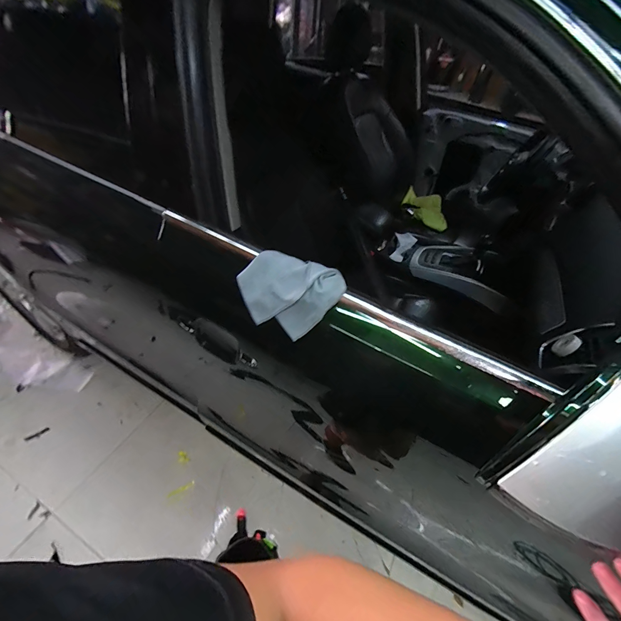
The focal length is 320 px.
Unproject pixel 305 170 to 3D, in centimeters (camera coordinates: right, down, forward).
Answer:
(-2.0, -58.7, 131.9)

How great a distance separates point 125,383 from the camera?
1.510 metres

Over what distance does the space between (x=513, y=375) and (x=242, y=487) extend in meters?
1.214

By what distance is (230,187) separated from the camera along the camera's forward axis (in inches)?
26.97

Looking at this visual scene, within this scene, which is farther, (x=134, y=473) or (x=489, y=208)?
(x=489, y=208)

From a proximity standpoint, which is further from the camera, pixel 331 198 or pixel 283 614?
pixel 331 198

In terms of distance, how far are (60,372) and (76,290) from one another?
425mm

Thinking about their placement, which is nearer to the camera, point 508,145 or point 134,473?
point 134,473

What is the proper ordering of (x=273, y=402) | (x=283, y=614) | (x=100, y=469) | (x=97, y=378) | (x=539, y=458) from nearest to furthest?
(x=283, y=614) < (x=539, y=458) < (x=273, y=402) < (x=100, y=469) < (x=97, y=378)

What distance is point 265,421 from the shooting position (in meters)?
1.168

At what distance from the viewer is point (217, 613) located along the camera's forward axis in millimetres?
180

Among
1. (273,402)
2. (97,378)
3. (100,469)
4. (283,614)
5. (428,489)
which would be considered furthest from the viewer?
(97,378)

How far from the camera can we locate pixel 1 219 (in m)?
1.215

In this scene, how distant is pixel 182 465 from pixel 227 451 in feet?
0.655

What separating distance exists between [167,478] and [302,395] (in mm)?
768

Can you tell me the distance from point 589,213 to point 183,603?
46.80 inches

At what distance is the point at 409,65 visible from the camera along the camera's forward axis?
59.17 inches

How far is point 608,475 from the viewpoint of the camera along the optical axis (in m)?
0.230

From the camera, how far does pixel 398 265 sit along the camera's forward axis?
52.48 inches

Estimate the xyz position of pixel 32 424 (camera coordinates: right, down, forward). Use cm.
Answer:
(-123.9, 51.0, 140.9)

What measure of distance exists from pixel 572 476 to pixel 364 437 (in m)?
0.778

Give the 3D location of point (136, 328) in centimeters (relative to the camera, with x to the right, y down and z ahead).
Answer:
(-88.3, 9.0, 160.1)

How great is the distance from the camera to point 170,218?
2.175 ft
